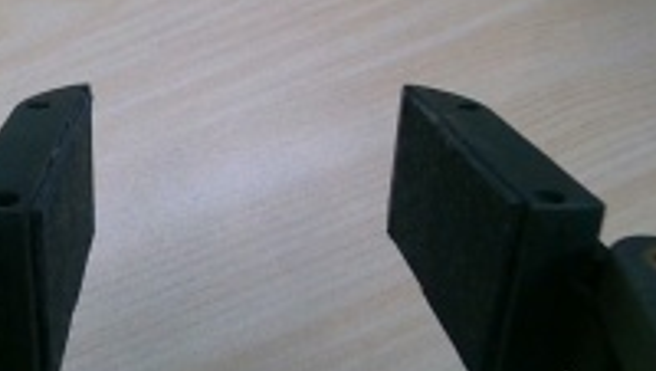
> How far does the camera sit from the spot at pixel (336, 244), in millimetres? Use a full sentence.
The spot at pixel (336, 244) sits 161 millimetres from the camera.
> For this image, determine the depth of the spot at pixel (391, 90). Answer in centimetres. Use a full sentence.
Seen from the camera, the spot at pixel (391, 90) lies at a depth of 18.6 centimetres.
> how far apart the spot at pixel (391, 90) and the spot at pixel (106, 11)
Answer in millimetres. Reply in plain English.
Straight-line distance, the spot at pixel (391, 90) to the spot at pixel (106, 11): 77 millimetres.
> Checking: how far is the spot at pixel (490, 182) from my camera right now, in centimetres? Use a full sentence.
Along the camera's viewing axis, the spot at pixel (490, 182) is 8.5 centimetres out.
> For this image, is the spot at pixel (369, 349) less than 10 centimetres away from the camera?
No.
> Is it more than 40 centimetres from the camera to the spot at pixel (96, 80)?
No.
